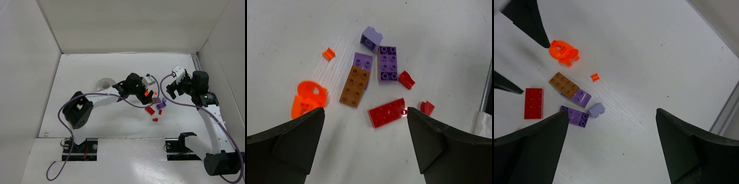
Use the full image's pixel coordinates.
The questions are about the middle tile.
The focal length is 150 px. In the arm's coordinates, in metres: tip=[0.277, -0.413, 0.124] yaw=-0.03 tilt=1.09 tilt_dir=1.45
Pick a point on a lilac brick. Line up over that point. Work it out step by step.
Lilac brick: pixel (372, 36)
Going straight down, the gripper lands at: (356, 115)
Offset right in the picture: about 0.023 m
Offset up in the picture: about 0.129 m
Picture right, in the arm's axes = (cos(yaw), sin(yaw)) = (cos(-0.03), sin(-0.03)) = (1.000, -0.030)
Picture up, in the arm's axes = (-sin(yaw), cos(yaw)) = (0.030, 1.000)
Move = offset right * picture right + offset up * picture up = 0.023 * (1.000, -0.030) + 0.129 * (0.030, 1.000) = (0.027, 0.128) m
New position = tip + move = (0.277, -0.413) + (0.027, 0.128) = (0.304, -0.285) m
Distance to move = sqrt(0.027^2 + 0.128^2) = 0.131 m
Already lined up (within 0.02 m)? 0.131 >= 0.02, so no
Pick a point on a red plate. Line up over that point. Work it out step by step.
Red plate: pixel (388, 112)
Going straight down, the gripper lands at: (356, 115)
Offset right in the picture: about 0.051 m
Offset up in the picture: about 0.005 m
Picture right, in the arm's axes = (cos(yaw), sin(yaw)) = (cos(-0.03), sin(-0.03)) = (1.000, -0.030)
Picture up, in the arm's axes = (-sin(yaw), cos(yaw)) = (0.030, 1.000)
Move = offset right * picture right + offset up * picture up = 0.051 * (1.000, -0.030) + 0.005 * (0.030, 1.000) = (0.051, 0.003) m
New position = tip + move = (0.277, -0.413) + (0.051, 0.003) = (0.328, -0.410) m
Distance to move = sqrt(0.051^2 + 0.003^2) = 0.051 m
Already lined up (within 0.02 m)? 0.051 >= 0.02, so no
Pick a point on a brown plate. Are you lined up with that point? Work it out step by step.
Brown plate: pixel (355, 85)
Going straight down, the gripper lands at: (356, 115)
Offset right in the picture: about -0.004 m
Offset up in the picture: about 0.045 m
Picture right, in the arm's axes = (cos(yaw), sin(yaw)) = (cos(-0.03), sin(-0.03)) = (1.000, -0.030)
Picture up, in the arm's axes = (-sin(yaw), cos(yaw)) = (0.030, 1.000)
Move = offset right * picture right + offset up * picture up = -0.004 * (1.000, -0.030) + 0.045 * (0.030, 1.000) = (-0.003, 0.045) m
New position = tip + move = (0.277, -0.413) + (-0.003, 0.045) = (0.274, -0.368) m
Distance to move = sqrt((-0.003)^2 + 0.045^2) = 0.045 m
Lined up (within 0.02 m)? 0.045 >= 0.02, so no
